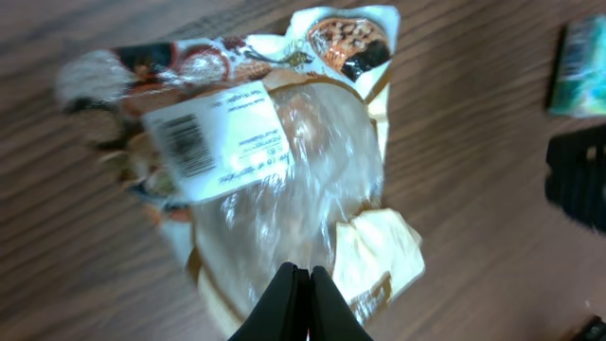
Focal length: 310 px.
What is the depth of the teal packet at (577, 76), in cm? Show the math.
True size: about 7.6 cm
Edges: (577, 22), (577, 116)
Size in the image = 116 - 22 = 94 px
Distance from the camera = focal length * true size / size in the image = 310 * 7.6 / 94 = 25.1 cm
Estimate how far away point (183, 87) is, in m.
0.115
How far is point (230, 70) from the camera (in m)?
0.122
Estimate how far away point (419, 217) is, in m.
0.228
